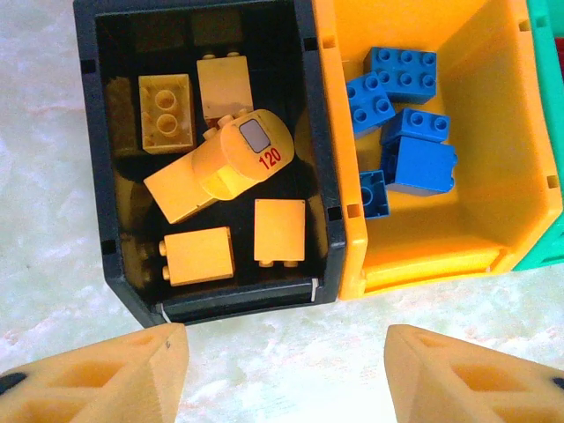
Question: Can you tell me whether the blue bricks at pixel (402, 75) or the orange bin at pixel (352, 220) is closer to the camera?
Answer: The orange bin is closer.

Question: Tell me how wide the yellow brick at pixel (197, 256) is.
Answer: About 1.6 inches, judging by the image.

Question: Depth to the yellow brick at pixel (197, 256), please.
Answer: It's about 8.4 inches away.

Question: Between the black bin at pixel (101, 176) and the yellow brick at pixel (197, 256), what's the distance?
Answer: I'd say 2.9 inches.

